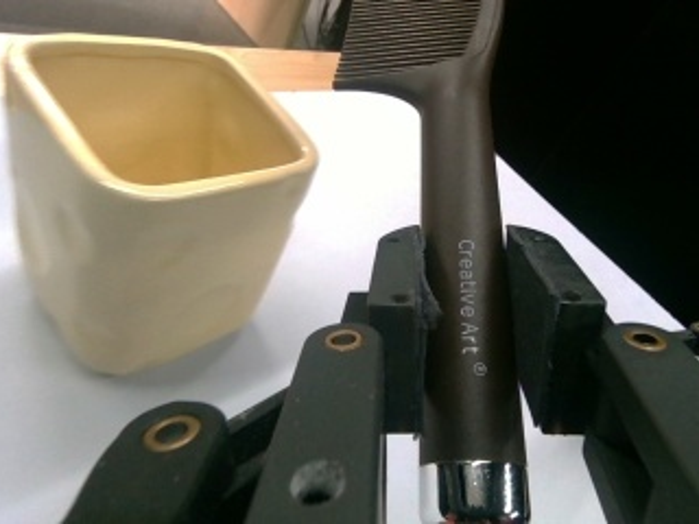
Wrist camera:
Query: Can the camera see the cup right now? Reply YES or NO.
Result: YES
